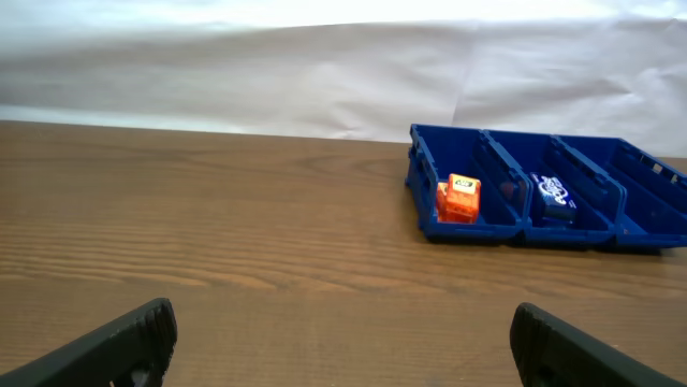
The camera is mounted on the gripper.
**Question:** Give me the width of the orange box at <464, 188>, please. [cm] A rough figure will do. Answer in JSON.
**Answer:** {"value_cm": 4}

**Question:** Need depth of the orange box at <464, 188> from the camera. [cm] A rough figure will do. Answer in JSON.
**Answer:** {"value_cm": 40}

